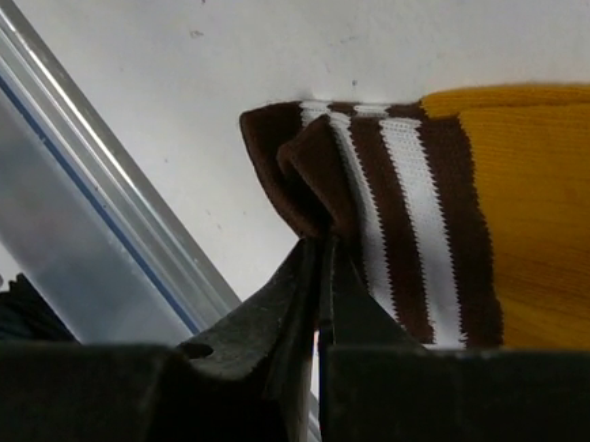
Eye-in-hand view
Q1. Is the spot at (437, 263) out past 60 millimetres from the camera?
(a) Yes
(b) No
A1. (a) Yes

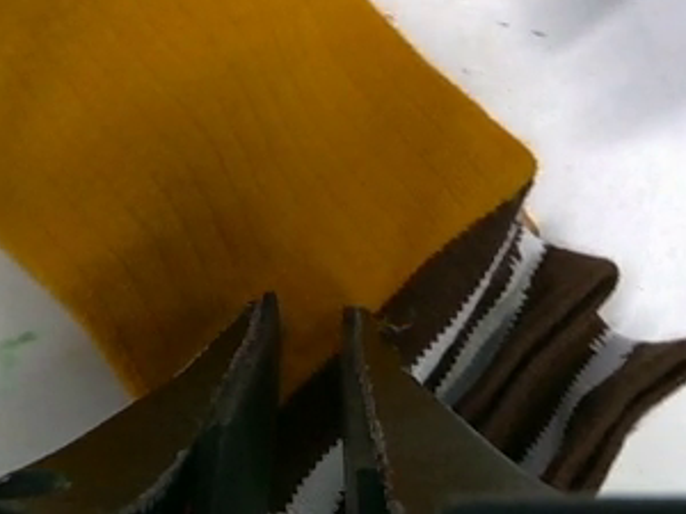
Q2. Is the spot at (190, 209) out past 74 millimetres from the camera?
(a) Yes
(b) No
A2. (a) Yes

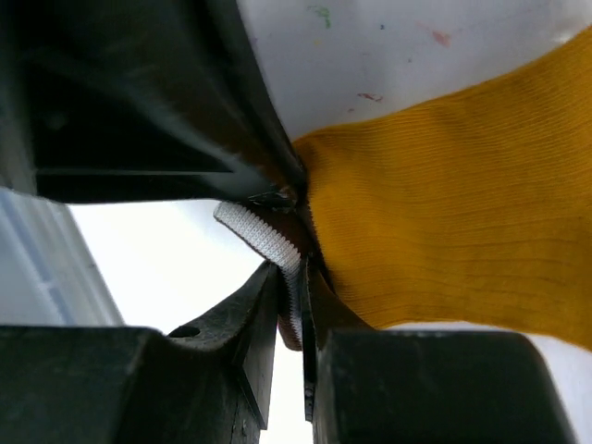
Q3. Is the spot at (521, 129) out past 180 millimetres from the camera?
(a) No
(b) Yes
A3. (a) No

